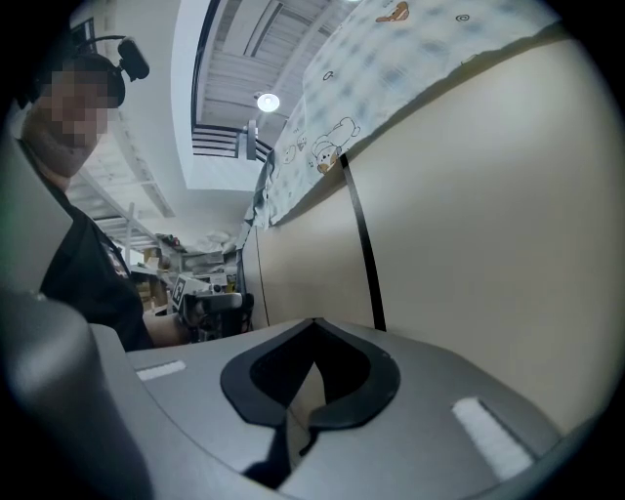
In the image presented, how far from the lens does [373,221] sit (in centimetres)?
20.9

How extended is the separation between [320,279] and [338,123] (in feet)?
1.098

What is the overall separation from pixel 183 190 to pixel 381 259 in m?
2.403

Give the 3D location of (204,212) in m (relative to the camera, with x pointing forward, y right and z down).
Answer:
(2.049, -1.799, -0.580)

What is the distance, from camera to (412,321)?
0.538 ft

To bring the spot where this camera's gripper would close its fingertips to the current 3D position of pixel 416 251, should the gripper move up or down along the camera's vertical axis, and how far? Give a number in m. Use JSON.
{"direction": "up", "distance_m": 0.049}

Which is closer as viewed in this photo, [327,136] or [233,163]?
[327,136]

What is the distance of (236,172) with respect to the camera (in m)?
1.904

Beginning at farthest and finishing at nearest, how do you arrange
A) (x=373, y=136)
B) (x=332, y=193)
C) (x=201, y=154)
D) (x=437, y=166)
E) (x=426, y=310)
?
(x=201, y=154)
(x=332, y=193)
(x=373, y=136)
(x=426, y=310)
(x=437, y=166)

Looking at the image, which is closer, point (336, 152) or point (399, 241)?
point (399, 241)

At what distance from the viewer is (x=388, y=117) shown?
147 millimetres

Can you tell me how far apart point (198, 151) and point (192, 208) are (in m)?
0.903

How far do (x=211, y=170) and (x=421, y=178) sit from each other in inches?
96.80

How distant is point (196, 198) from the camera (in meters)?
1.733

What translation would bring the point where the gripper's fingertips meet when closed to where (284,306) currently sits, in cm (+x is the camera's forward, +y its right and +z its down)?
(47.8, -11.9, 19.0)

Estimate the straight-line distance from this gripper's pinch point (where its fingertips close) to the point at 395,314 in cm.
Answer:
15.3

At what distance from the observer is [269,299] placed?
0.792m

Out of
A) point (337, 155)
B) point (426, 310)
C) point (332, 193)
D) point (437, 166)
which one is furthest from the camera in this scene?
point (332, 193)

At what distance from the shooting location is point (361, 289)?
0.248 meters

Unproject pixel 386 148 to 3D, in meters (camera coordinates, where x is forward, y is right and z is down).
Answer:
(0.172, 0.100, -0.139)

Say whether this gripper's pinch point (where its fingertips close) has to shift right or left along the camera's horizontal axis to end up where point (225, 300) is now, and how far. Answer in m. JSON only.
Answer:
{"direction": "left", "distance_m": 0.139}

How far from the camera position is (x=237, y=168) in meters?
1.923

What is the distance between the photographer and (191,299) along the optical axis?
0.219 m

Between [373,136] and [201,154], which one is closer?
[373,136]

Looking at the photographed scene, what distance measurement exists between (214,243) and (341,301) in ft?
8.929

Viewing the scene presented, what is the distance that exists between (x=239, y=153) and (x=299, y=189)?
2.522m

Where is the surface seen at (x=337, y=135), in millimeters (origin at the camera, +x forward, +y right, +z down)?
(226, 41, -203)
